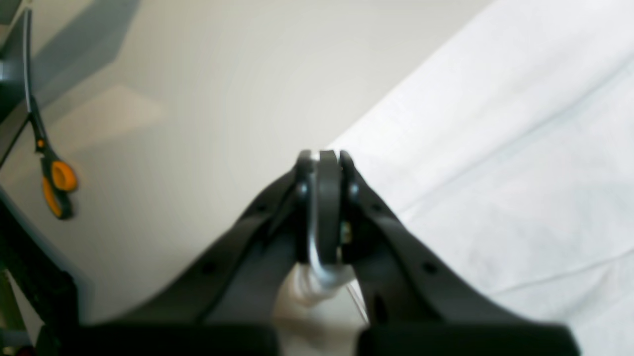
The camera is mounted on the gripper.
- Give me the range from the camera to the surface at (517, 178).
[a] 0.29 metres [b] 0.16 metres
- b
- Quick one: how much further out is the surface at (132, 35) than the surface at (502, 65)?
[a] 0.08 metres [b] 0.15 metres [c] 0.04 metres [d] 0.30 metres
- b
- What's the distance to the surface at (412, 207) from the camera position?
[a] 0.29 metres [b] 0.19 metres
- b
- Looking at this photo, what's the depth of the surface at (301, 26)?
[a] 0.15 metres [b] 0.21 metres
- b
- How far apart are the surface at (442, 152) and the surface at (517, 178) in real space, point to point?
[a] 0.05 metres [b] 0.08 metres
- a
